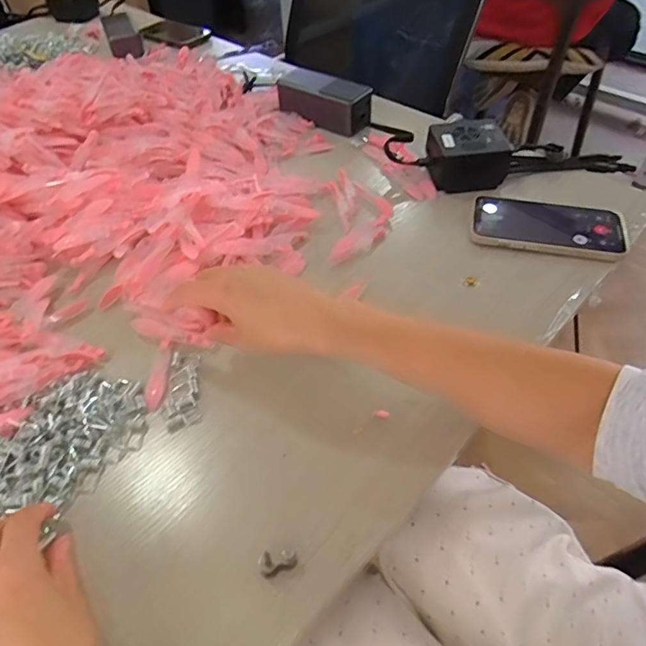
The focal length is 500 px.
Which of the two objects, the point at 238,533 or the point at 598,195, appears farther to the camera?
the point at 598,195

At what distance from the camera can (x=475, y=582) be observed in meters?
0.370

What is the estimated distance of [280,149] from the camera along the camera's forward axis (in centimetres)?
62.9

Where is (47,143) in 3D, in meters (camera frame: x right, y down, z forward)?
(-0.334, -0.219, 0.594)

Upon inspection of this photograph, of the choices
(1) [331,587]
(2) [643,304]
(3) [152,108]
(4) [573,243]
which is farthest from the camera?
(2) [643,304]

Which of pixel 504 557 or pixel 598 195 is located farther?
pixel 598 195

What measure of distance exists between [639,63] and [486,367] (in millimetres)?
2648

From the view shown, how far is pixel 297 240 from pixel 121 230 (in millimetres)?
181

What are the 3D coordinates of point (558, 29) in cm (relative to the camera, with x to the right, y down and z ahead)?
(61.7, -77.0, 130.7)

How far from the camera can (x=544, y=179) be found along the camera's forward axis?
580mm

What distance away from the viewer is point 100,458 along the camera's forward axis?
373 millimetres

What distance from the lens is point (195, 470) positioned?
0.365m

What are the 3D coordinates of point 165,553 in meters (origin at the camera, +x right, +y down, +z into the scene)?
(-0.104, 0.151, 0.331)

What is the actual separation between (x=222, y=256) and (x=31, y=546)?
280 millimetres

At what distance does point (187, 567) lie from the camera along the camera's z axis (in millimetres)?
326

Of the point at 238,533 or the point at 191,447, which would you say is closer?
the point at 238,533

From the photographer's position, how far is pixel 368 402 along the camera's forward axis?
396 mm

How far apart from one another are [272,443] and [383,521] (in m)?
0.096

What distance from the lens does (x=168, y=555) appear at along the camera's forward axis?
0.330m

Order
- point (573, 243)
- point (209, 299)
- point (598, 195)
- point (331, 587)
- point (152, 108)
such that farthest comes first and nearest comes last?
point (152, 108), point (598, 195), point (573, 243), point (209, 299), point (331, 587)

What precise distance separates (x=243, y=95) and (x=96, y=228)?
1.084 ft

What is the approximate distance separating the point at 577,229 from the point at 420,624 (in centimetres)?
38.8

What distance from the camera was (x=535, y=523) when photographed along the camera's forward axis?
0.413 m
